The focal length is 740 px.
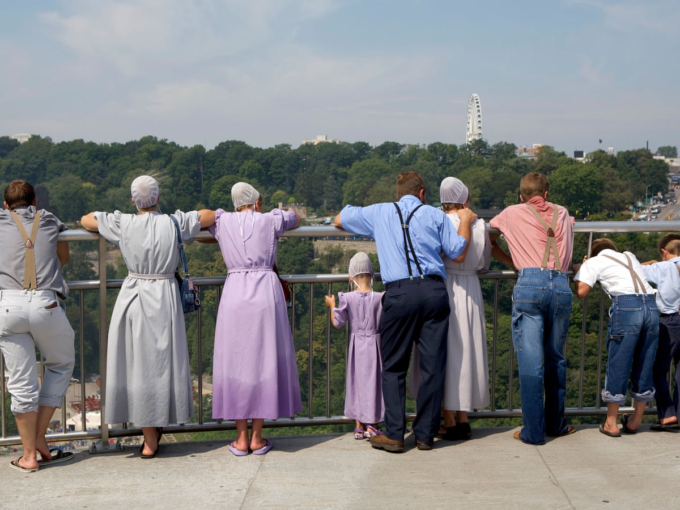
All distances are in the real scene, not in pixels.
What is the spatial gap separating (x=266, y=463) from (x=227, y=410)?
36cm

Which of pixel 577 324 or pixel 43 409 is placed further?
pixel 577 324

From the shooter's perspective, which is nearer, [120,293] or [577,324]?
[120,293]

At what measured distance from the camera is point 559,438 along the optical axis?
175 inches

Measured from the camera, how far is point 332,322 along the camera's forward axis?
4.46m

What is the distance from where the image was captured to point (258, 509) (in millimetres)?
3396

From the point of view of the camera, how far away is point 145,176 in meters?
3.99

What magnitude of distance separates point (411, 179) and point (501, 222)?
2.03ft

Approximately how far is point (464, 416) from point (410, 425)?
84 cm

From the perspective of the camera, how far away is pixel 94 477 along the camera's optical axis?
384 cm

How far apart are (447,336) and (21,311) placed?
2327 millimetres

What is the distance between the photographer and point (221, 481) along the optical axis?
148 inches

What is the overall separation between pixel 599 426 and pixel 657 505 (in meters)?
1.18

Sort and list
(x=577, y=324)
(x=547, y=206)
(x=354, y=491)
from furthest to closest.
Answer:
(x=577, y=324) → (x=547, y=206) → (x=354, y=491)

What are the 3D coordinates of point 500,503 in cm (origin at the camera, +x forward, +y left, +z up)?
(347, -75, -117)

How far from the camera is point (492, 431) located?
460cm

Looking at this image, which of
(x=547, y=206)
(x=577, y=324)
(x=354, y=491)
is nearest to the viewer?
(x=354, y=491)

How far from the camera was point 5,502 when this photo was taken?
350cm

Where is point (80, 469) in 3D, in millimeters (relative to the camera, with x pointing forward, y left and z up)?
(3957, 1388, -1149)

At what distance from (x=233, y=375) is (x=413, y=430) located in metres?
1.08

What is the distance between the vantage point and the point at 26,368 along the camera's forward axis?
3.84 meters

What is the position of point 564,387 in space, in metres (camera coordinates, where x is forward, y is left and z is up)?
(4.43, -1.35, -0.79)
